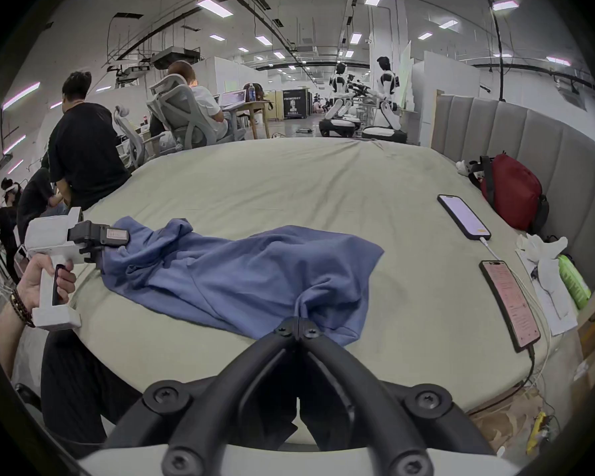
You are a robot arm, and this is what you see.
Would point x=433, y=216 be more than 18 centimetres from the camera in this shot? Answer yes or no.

Yes.

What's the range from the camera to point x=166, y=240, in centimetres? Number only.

24

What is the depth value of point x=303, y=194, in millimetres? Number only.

404

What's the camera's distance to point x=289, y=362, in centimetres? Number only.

8

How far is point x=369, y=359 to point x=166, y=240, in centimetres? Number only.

30

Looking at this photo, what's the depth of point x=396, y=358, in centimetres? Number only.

14

